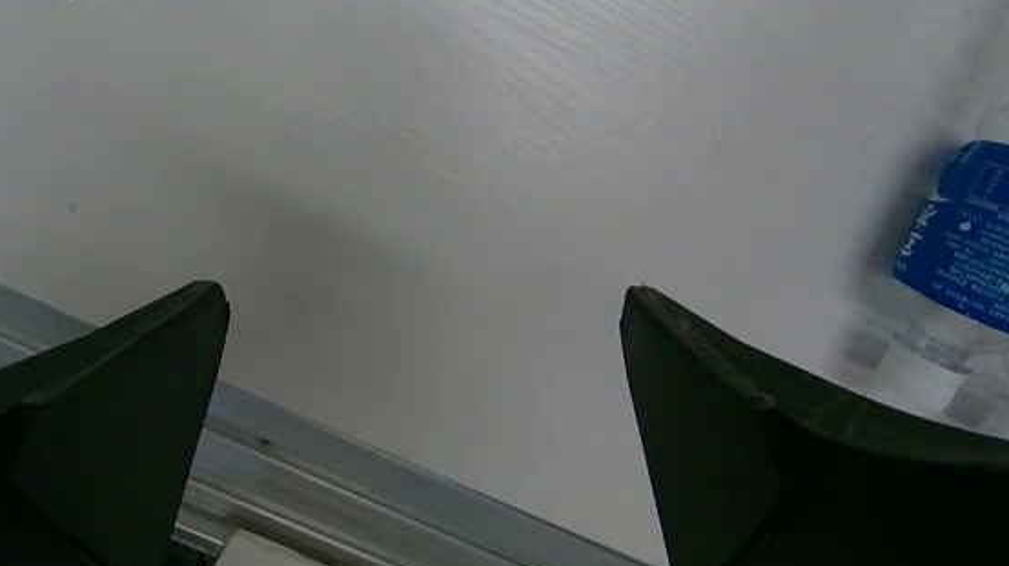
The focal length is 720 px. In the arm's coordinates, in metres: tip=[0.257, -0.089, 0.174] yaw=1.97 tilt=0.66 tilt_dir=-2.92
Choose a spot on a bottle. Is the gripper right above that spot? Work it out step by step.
Bottle: pixel (966, 272)
Spot straight below the gripper: (386, 170)
Gap right in the picture ≈ 0.239 m
Gap up in the picture ≈ -0.040 m
Picture right, in the arm's axes = (cos(yaw), sin(yaw)) = (cos(1.97), sin(1.97)) = (-0.389, 0.921)
Picture up, in the arm's axes = (-sin(yaw), cos(yaw)) = (-0.921, -0.389)
Move = gap right × picture right + gap up × picture up = 0.239 × (-0.389, 0.921) + (-0.040) × (-0.921, -0.389) = (-0.056, 0.236) m
New position = tip + move = (0.257, -0.089) + (-0.056, 0.236) = (0.201, 0.147) m
Length of the move = √((-0.056)² + 0.236²) = 0.243 m
Lined up (within 0.02 m)? 0.243 ≥ 0.02, so no
